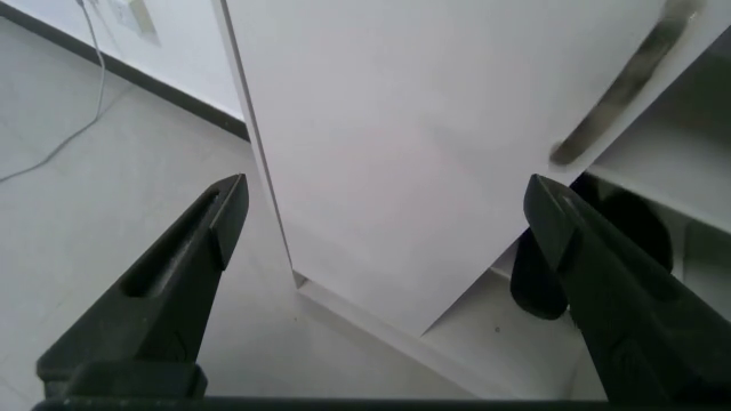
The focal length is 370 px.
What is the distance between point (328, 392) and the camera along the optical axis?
55.2 cm

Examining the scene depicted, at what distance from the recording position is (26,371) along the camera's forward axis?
544 mm

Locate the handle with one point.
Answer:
(623,79)

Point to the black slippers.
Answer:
(537, 288)
